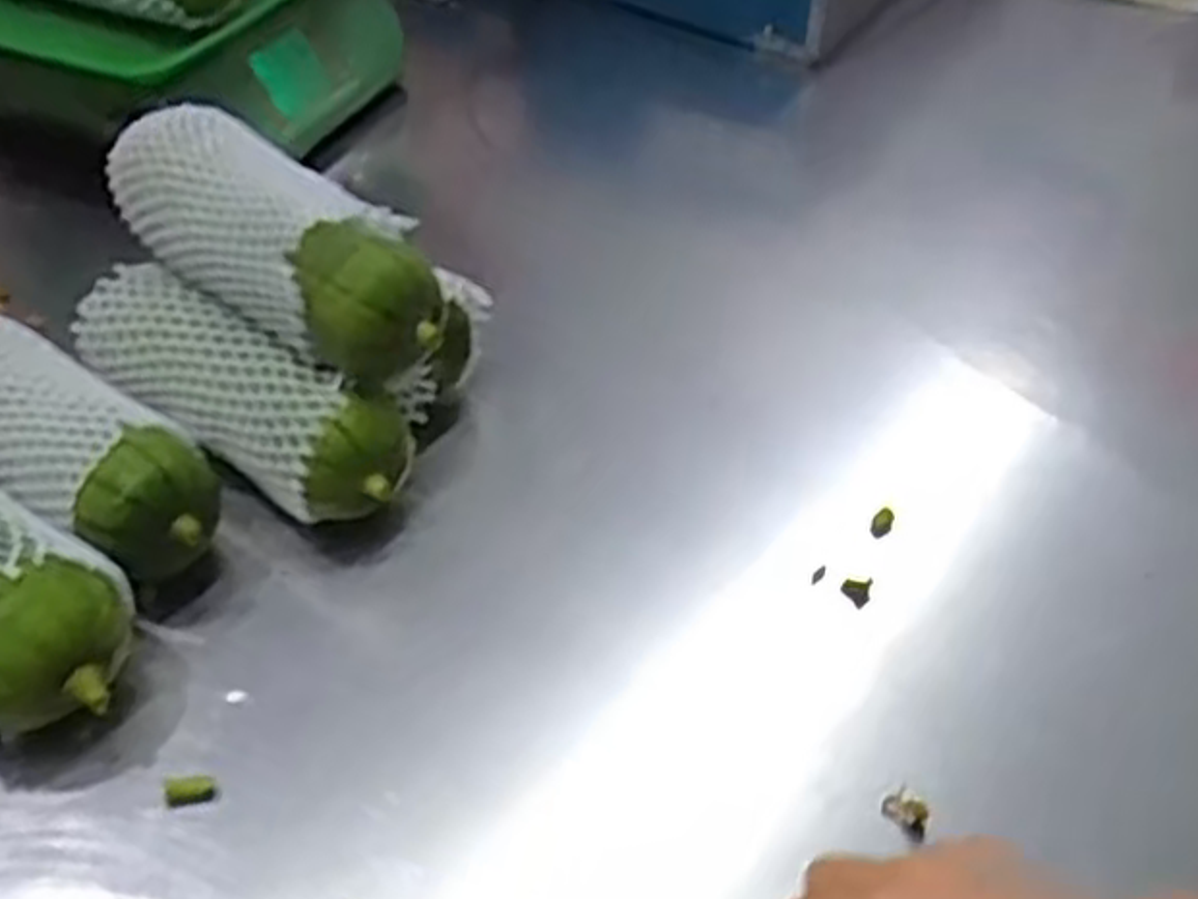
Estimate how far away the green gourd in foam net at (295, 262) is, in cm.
64.9
